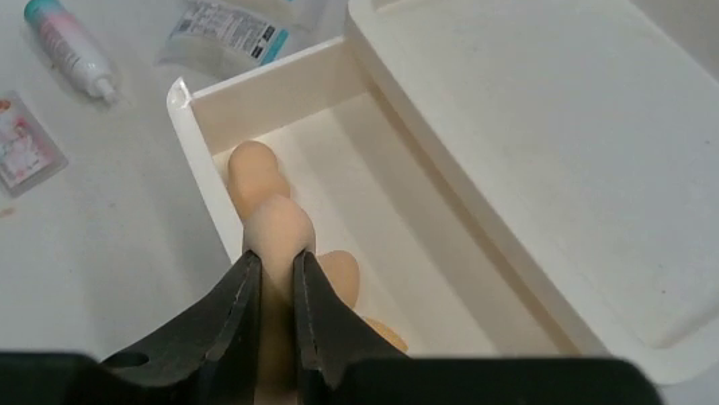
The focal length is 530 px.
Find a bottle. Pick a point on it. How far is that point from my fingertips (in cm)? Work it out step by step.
Where the fingertips would meet: pixel (279, 264), depth ≈ 14.9 cm
Bottle: pixel (66, 42), depth ≈ 56.5 cm
Forward = object depth − fingertip depth = 56.5 − 14.9 = 41.6 cm
Right of the fingertips ≈ -24.8 cm
Down from the fingertips ≈ -19.3 cm
Total distance = √(forward² + right² + down²) = √(41.6² + (-24.8)² + (-19.3)²) = 52.1 cm
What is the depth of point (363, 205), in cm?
35.9
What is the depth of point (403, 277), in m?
0.337
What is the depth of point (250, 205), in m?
0.326
